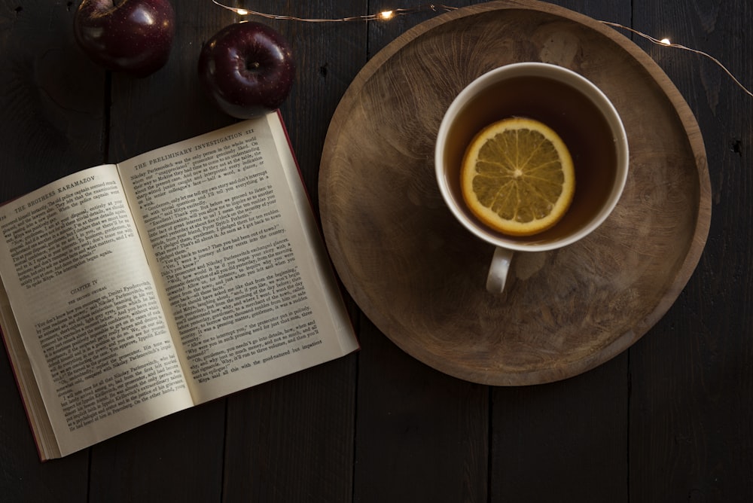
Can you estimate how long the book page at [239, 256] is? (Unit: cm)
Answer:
Around 16.8 cm long.
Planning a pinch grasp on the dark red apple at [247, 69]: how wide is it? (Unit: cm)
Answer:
I'd say 6.2 cm.
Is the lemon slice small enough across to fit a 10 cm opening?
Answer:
Yes
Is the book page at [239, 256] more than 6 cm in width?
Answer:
Yes
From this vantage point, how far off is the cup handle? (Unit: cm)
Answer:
Maybe 57.5 cm.
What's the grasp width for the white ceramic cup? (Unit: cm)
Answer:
I'd put it at 11.2 cm.
